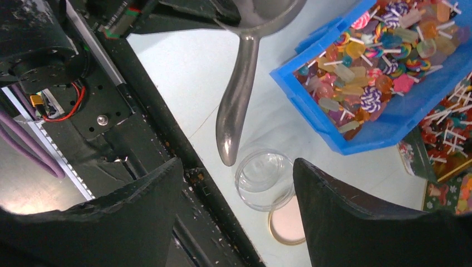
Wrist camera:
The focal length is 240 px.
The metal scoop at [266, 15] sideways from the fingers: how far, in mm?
Right by 20 millimetres.

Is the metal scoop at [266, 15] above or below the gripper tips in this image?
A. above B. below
A.

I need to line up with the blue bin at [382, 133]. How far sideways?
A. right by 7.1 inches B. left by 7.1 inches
A.

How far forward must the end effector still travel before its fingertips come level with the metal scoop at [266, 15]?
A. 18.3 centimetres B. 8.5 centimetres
B.

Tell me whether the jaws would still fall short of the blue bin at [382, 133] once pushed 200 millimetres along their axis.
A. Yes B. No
B.

